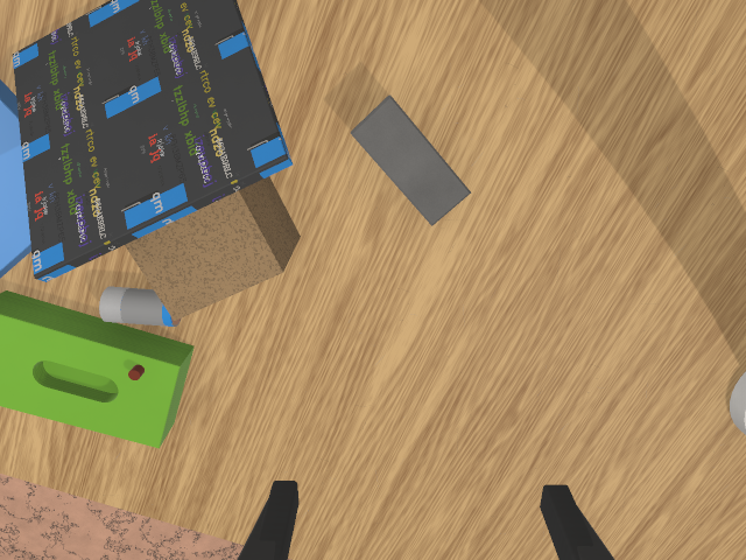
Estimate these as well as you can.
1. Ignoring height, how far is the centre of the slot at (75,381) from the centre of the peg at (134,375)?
Around 48 millimetres
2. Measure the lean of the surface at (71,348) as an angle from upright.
Around 90 degrees
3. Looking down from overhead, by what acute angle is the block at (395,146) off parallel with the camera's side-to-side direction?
Around 48 degrees
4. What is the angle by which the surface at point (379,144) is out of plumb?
Around 90 degrees
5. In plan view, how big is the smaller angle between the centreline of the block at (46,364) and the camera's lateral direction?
Around 20 degrees
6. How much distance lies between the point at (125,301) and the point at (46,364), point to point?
Around 87 millimetres
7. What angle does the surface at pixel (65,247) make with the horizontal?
Around 39 degrees
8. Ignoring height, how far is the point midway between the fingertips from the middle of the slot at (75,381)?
Around 243 millimetres
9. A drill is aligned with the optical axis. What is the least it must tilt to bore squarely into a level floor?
Around 20 degrees
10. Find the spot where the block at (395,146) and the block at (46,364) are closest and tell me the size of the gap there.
Around 202 millimetres
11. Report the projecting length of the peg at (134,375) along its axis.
Around 8 millimetres
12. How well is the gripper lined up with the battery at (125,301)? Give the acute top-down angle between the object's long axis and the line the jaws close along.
Around 5 degrees
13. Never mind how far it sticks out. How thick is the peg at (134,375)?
Around 8 millimetres
